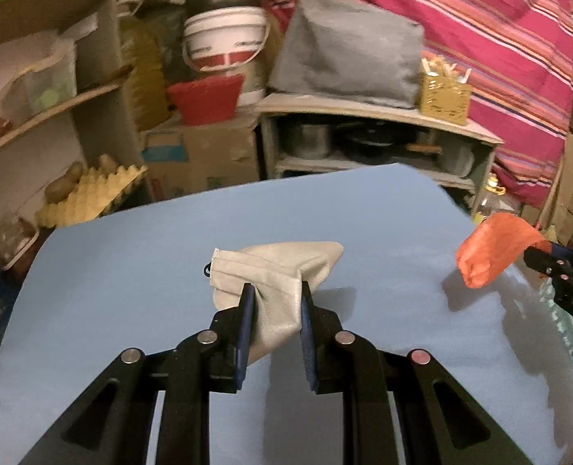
Determine whether the grey face mask at (275, 273) is positioned at a distance of less than 7cm from the camera. Return JSON.
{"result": false}

Which lies at the greater depth: the spot at pixel (483, 243) or the white plastic bucket at (225, 37)? Return JSON.
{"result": "white plastic bucket at (225, 37)"}

Which is further off, the spot at pixel (441, 291) or the spot at pixel (196, 233)? Return JSON.
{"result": "spot at pixel (196, 233)"}

How much distance separates the camera from the spot at pixel (417, 346)? (in centimeters) Return JSON.
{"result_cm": 18.7}

Which is the closer of the two, the spot at pixel (89, 350) or the spot at pixel (100, 235)? Return JSON.
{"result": "spot at pixel (89, 350)"}

From where this photo was taken, how far away is the spot at pixel (310, 130)? (in centimeters) Return JSON.
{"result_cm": 74.6}

Could you tell me how far apart the white plastic bucket at (225, 37) and the grey face mask at (275, 273) really are? (in centimeters) Return JSON.
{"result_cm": 83.7}

